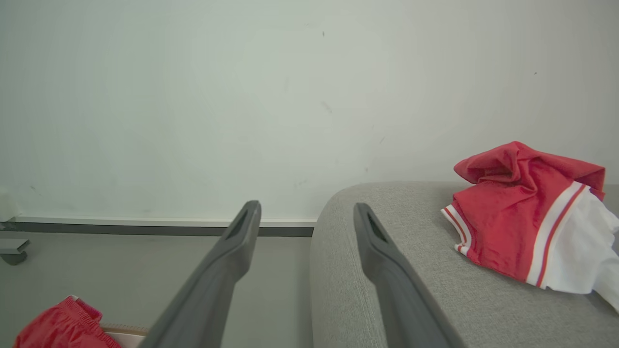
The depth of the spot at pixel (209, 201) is 748 millimetres.
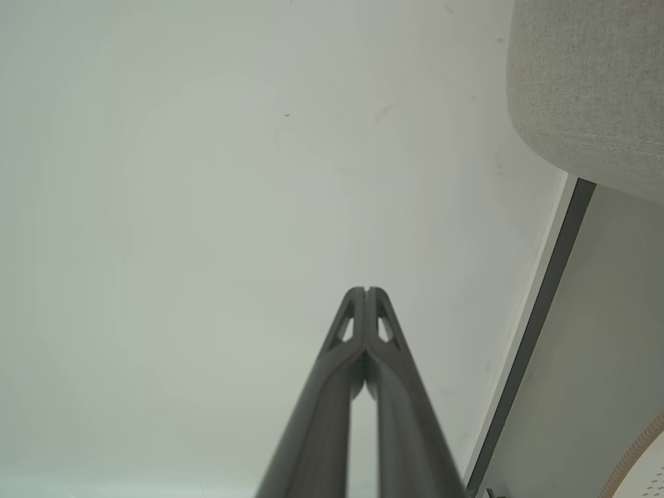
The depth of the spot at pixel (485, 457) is 880 millimetres.
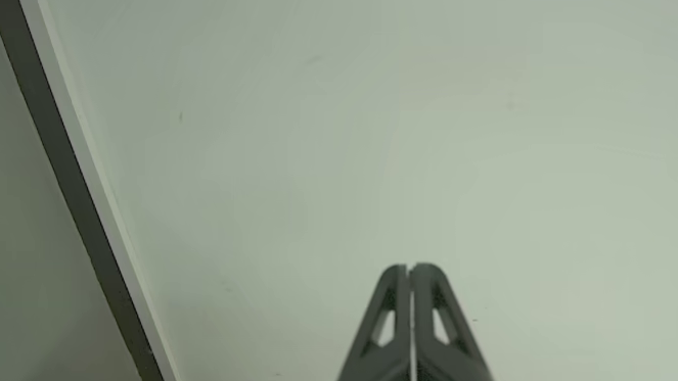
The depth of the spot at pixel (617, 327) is 763 millimetres.
